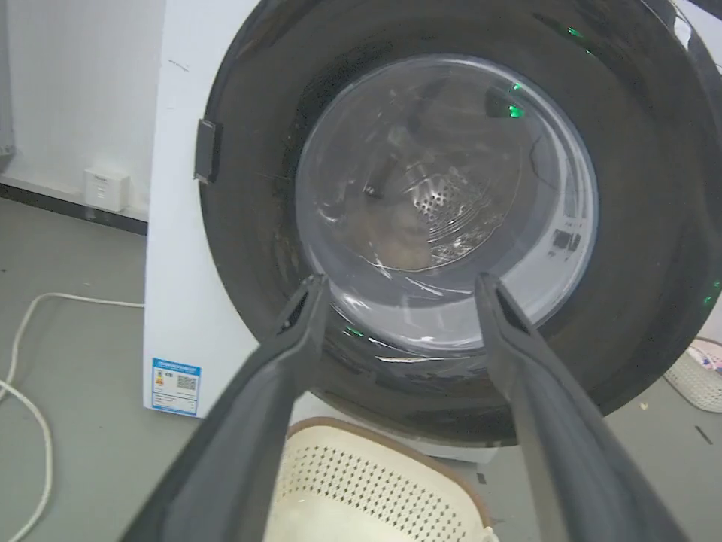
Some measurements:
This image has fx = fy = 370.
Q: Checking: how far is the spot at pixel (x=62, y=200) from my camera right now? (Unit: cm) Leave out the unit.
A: 106.5
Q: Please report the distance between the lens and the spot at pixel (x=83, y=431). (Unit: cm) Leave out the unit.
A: 60.3
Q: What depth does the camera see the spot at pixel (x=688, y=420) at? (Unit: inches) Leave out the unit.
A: 39.7
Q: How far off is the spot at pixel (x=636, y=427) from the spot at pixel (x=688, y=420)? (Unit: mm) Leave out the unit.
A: 261
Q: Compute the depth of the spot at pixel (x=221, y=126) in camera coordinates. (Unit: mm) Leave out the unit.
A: 381
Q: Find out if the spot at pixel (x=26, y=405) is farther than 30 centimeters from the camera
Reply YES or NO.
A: YES.
